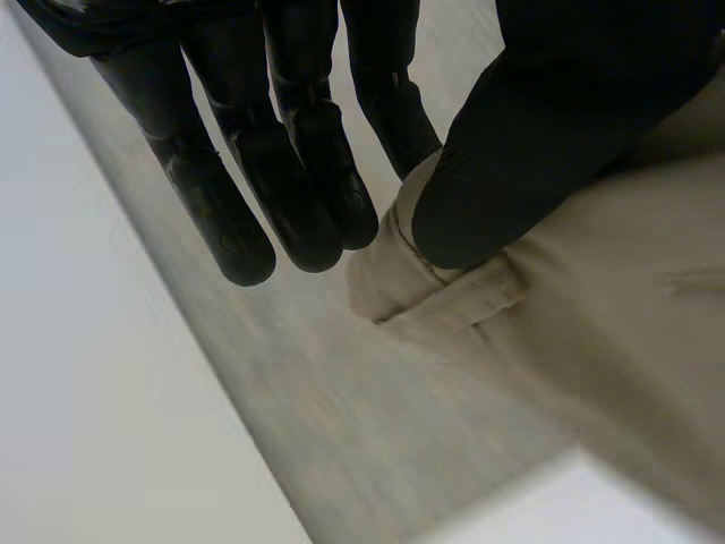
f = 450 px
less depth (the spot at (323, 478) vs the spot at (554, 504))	spot at (554, 504)
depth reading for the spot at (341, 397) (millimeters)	596
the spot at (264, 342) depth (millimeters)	615
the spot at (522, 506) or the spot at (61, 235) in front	spot at (522, 506)
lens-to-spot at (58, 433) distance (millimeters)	597
